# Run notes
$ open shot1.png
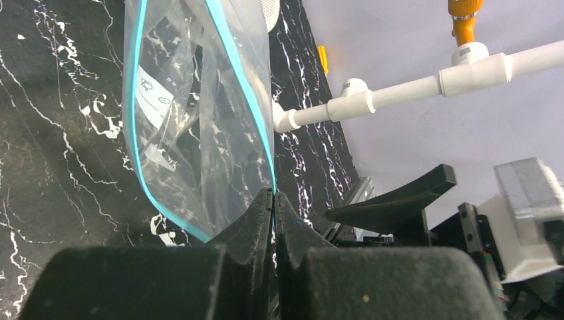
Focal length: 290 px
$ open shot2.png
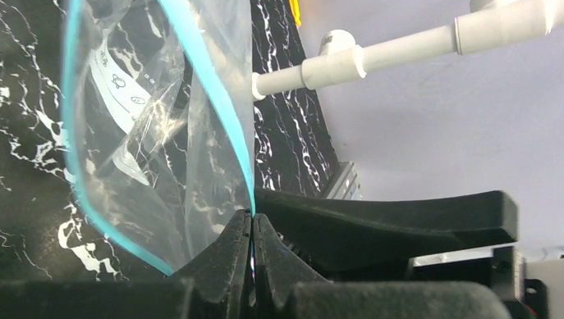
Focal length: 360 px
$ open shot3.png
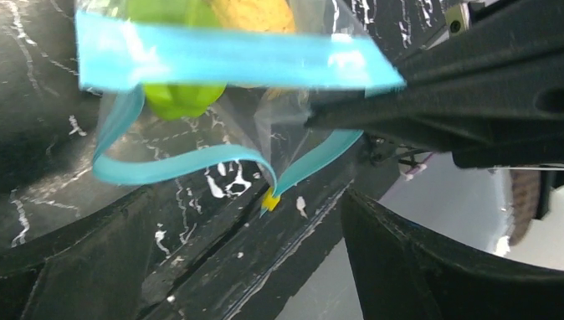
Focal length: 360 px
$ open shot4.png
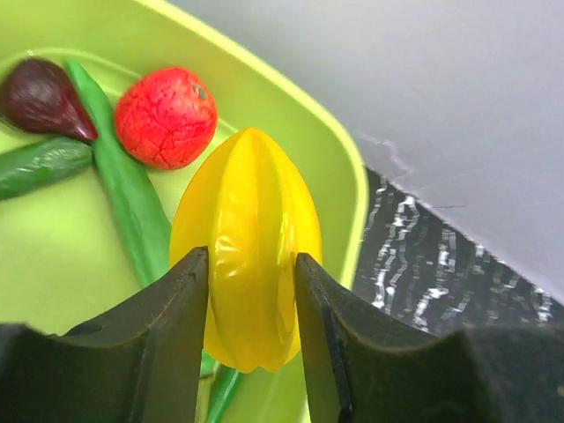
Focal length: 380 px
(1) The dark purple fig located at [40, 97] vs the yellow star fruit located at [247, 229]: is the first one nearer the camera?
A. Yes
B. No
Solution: B
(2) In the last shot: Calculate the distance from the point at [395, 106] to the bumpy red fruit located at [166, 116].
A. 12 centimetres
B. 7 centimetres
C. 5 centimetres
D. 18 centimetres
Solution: D
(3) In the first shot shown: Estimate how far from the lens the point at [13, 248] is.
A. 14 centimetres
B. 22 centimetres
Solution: B
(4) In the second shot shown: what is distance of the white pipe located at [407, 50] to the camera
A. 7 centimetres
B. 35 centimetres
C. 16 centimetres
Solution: B
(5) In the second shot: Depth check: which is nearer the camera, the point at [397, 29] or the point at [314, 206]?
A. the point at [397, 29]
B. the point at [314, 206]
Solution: B
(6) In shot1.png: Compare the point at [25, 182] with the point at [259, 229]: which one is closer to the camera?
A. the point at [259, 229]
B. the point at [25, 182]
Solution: A
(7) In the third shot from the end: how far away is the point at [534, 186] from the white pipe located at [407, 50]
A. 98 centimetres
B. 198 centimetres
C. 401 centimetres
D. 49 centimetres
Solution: D
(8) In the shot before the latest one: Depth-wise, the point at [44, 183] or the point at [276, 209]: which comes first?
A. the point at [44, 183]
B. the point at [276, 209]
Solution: A
